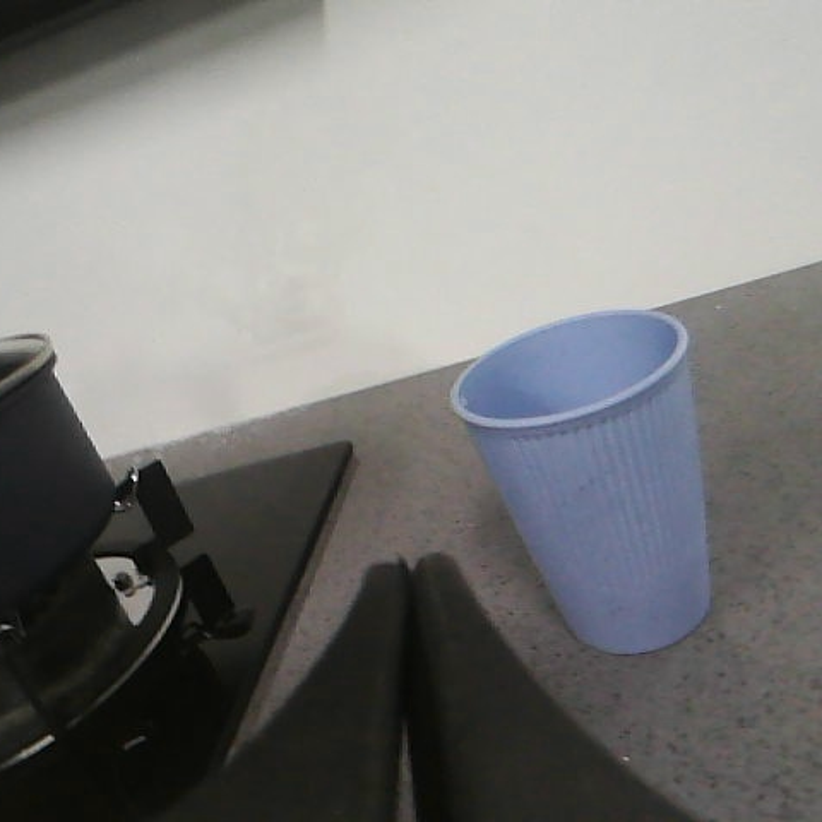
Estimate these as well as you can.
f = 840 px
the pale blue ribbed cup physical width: 6.6cm.
